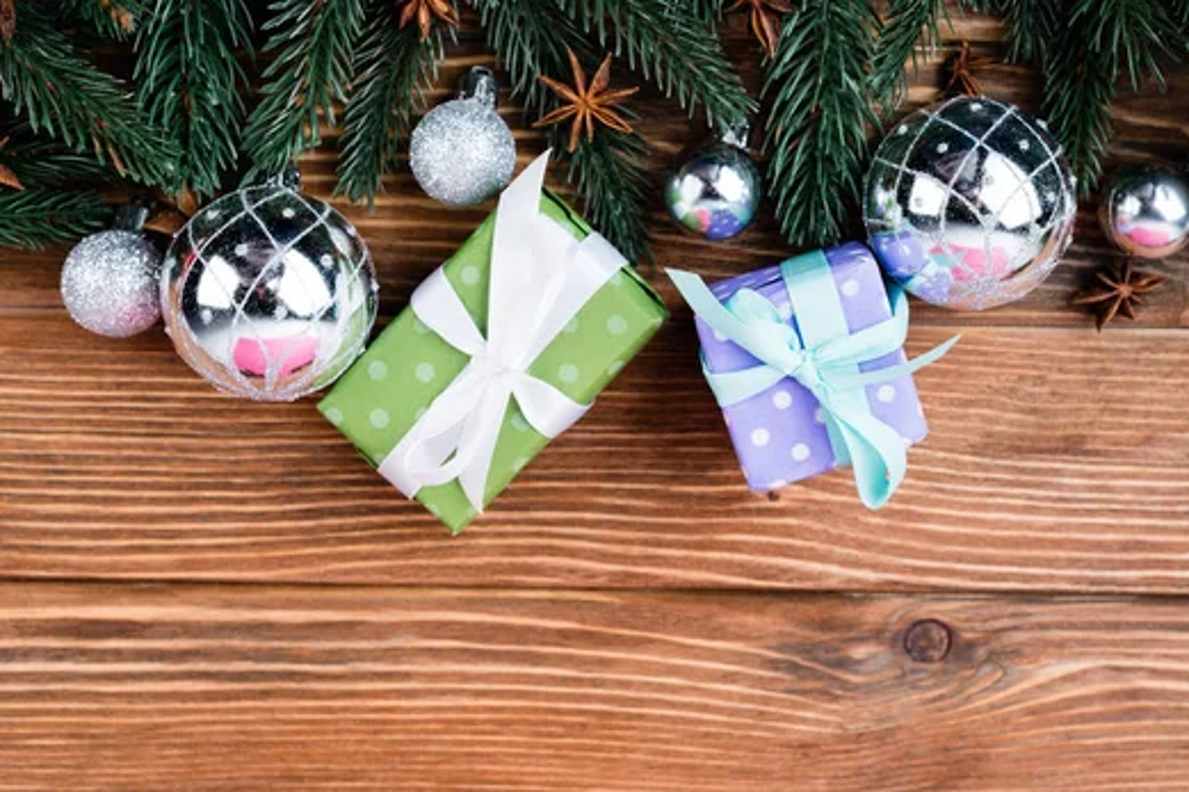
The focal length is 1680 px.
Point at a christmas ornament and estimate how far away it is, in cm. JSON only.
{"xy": [268, 293], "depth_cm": 55.1}
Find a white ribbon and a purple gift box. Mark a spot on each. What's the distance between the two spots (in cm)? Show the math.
White ribbon: at (507, 345), depth: about 57.9 cm
Purple gift box: at (788, 402), depth: about 59.1 cm
Gap in the image plane: about 9.9 cm
Depth gap = 59.1 - 57.9 = 1.2 cm
Straight-line distance = sqrt(gap in the image plane^2 + depth gap^2) = sqrt(9.9^2 + 1.2^2) = 10.0 cm
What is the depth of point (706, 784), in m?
0.646
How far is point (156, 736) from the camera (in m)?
0.637
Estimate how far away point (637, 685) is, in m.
0.640
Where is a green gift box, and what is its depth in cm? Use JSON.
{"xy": [439, 361], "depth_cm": 58.7}
